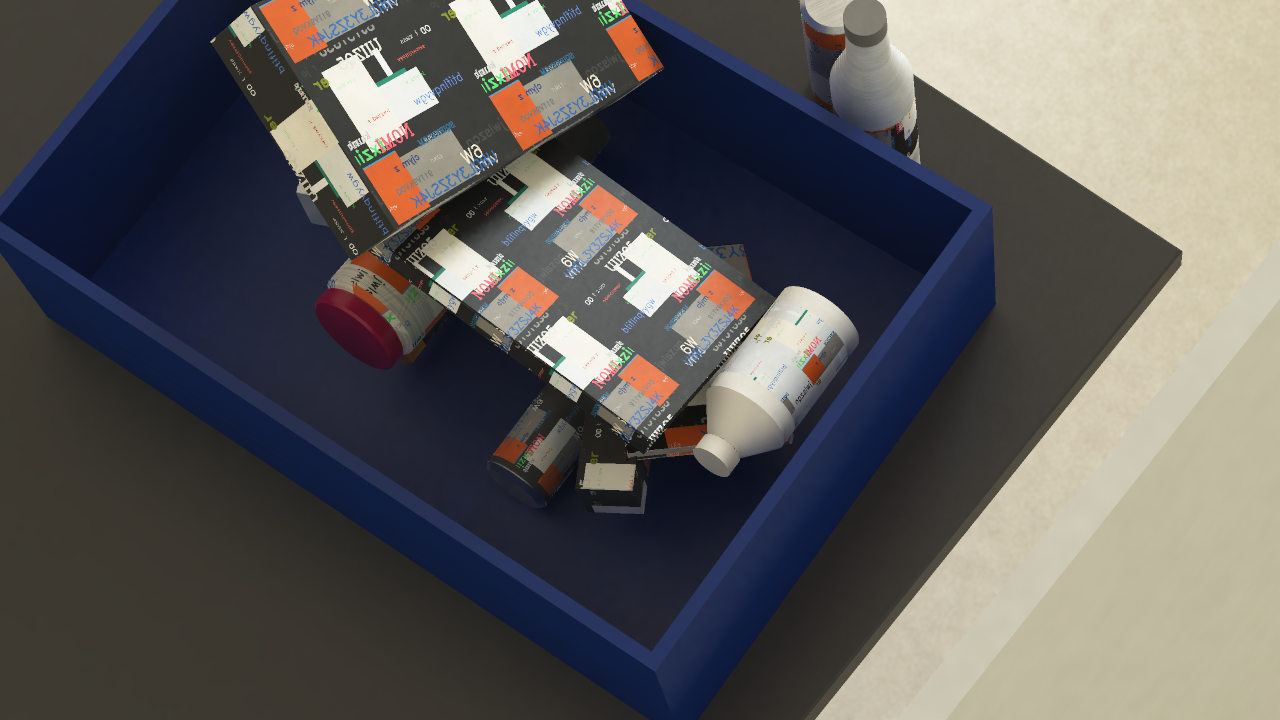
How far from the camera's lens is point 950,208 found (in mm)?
2190

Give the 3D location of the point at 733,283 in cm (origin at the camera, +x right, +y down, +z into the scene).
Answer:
(6.5, -5.3, 220.2)

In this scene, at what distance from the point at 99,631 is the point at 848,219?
0.629 m

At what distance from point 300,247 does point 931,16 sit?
106.3 centimetres

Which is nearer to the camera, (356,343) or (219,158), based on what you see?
(356,343)

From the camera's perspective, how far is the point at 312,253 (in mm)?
2401

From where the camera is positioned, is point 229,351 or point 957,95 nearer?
point 229,351

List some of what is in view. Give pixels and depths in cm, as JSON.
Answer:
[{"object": "bottle", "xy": [774, 378], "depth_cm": 215.1}, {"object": "book", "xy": [583, 288], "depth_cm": 216.0}]

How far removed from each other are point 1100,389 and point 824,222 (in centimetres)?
80.1

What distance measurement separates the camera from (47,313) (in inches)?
94.35

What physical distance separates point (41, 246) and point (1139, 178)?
49.93 inches

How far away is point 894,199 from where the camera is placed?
2243 millimetres

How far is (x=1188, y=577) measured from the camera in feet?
6.451

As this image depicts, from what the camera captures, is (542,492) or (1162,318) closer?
(542,492)

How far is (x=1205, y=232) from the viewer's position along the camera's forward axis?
10.292ft

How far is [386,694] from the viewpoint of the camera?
2.262 meters

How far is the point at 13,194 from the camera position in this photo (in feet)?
7.416

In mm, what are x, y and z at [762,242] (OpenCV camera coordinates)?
(92, -88, 2361)
